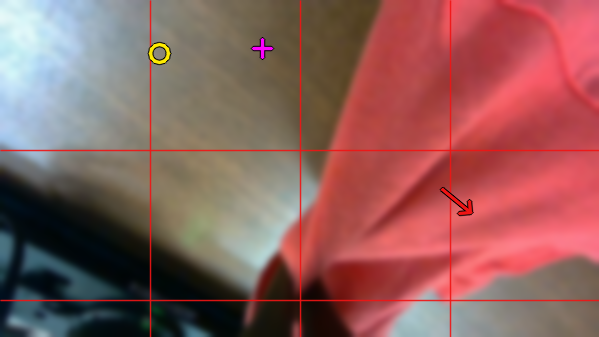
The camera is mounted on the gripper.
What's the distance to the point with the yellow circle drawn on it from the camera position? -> 13.7 cm
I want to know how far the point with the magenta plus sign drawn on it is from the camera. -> 13.4 cm
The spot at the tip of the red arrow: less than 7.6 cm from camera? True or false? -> False
